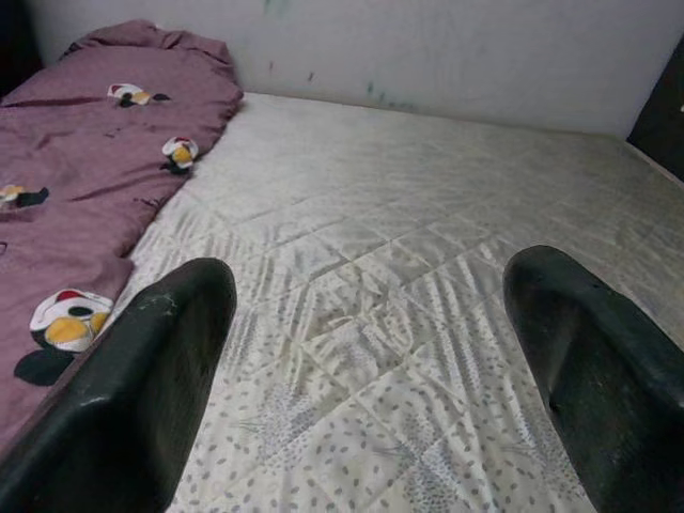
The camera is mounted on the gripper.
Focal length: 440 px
Looking at the point at column 28, row 28 and the point at column 71, row 301, the camera sits closer to the point at column 71, row 301.
The scene depth at the point at column 395, row 97 is 131.1 cm.
Seen from the camera, of the point at column 619, row 435 and the point at column 461, row 290 the further one is the point at column 461, row 290.
